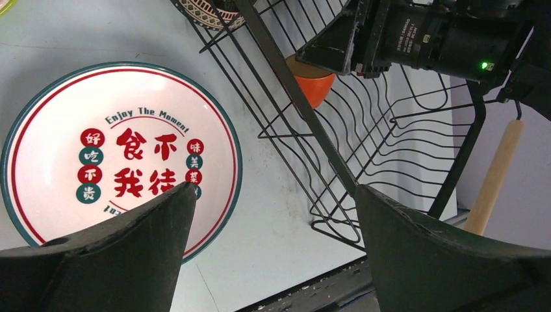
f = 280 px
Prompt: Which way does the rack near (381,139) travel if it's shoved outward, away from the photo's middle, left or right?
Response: Right

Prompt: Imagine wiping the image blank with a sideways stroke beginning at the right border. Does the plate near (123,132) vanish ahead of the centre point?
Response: No

